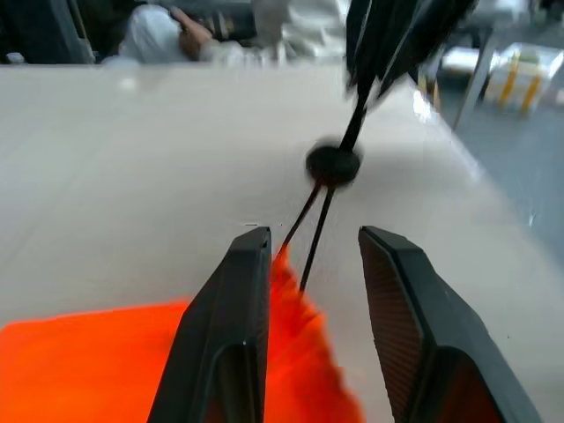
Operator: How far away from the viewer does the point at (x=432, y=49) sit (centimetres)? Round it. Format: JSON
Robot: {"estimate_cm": 10}
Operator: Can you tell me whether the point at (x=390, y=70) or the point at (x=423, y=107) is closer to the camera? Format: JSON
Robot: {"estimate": "point at (x=390, y=70)"}
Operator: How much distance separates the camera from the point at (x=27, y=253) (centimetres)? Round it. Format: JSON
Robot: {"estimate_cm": 25}
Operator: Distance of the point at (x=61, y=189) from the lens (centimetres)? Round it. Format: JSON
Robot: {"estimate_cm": 31}
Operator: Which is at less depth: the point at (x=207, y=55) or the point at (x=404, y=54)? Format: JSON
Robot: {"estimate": "point at (x=404, y=54)"}
